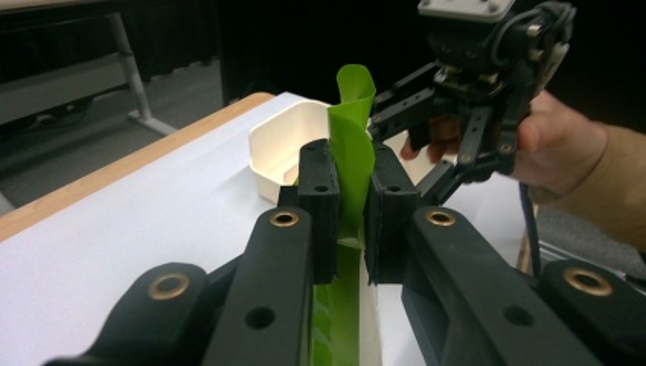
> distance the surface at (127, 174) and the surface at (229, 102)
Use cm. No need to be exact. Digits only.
115
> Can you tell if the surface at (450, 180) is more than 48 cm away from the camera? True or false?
False.
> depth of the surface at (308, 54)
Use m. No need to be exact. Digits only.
1.26
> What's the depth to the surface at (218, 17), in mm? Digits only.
1358
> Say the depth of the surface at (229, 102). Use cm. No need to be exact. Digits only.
158
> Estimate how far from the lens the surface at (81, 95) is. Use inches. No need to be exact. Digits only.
61
